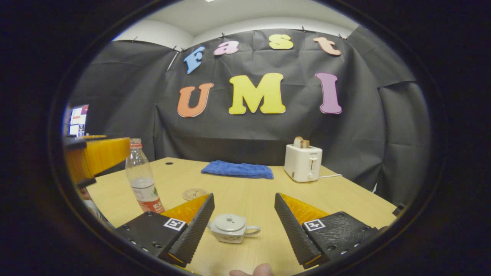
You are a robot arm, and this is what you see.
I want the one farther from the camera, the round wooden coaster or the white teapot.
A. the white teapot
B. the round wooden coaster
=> B
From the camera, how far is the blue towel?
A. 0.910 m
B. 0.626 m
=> B
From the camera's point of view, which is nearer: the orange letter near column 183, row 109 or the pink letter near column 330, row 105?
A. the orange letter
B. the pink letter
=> B
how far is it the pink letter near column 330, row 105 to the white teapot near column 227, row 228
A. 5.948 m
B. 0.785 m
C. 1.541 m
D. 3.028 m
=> B
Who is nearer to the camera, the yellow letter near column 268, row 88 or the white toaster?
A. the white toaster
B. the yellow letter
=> A
